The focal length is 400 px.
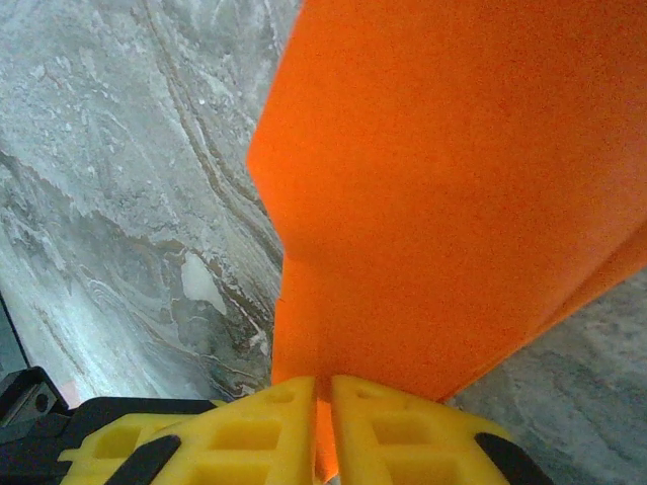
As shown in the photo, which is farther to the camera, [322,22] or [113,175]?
[113,175]

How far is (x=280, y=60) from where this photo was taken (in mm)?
74

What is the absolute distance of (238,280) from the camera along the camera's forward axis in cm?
10.6

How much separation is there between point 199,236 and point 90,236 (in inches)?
3.24

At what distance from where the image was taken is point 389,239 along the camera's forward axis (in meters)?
0.067

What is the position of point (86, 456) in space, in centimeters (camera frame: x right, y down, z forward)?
(-6.0, 5.5, 10.0)

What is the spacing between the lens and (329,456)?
9.7cm

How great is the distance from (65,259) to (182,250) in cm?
11.6

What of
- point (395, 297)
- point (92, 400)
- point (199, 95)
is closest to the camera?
point (395, 297)

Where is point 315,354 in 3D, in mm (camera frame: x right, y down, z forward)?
(-2, 26, 90)

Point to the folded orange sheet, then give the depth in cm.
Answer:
[456, 182], 5.7 cm

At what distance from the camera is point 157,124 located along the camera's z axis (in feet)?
0.352

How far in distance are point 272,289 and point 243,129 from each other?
0.126ft

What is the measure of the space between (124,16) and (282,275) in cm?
7.9

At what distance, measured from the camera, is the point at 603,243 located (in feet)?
0.157

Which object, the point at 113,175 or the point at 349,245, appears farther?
the point at 113,175

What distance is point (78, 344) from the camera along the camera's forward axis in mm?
234

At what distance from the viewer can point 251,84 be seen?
0.266 ft
